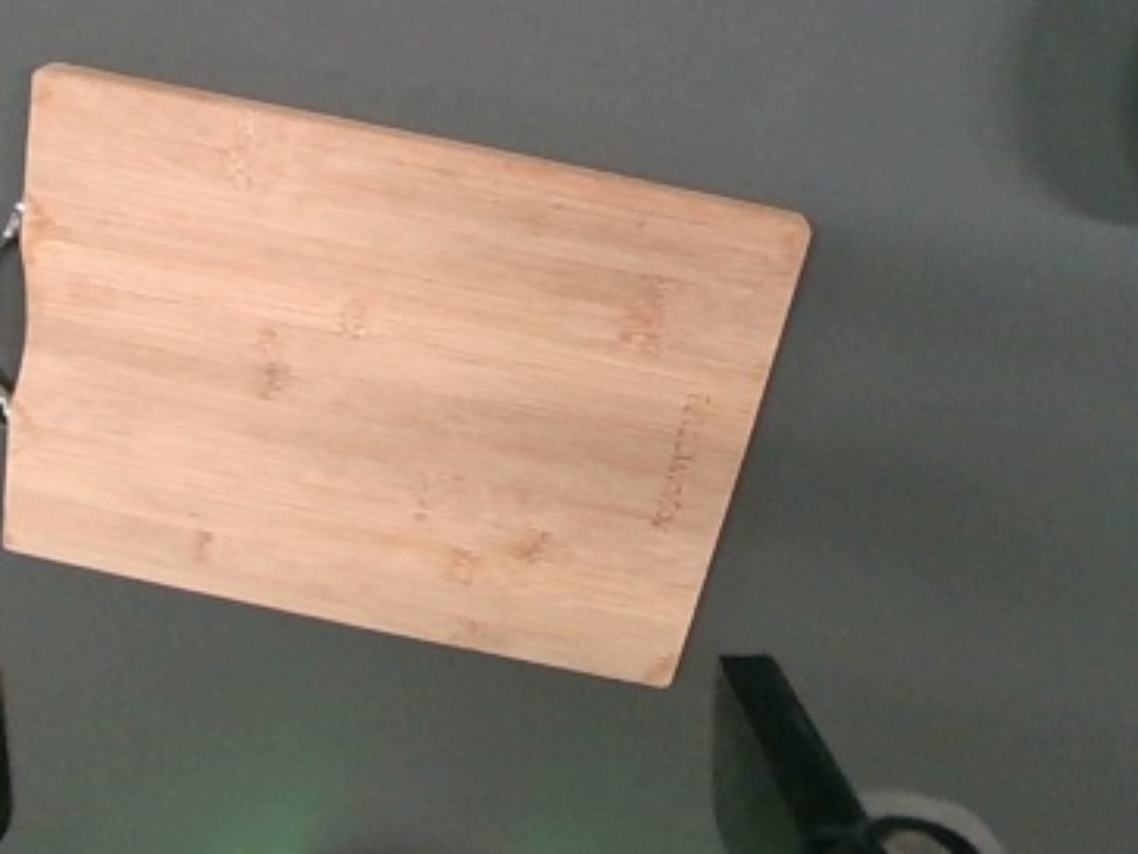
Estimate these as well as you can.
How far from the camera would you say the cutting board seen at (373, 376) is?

The camera is 53.6 cm from the cutting board seen at (373, 376).

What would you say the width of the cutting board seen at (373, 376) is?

Somewhere near 32.4 cm.

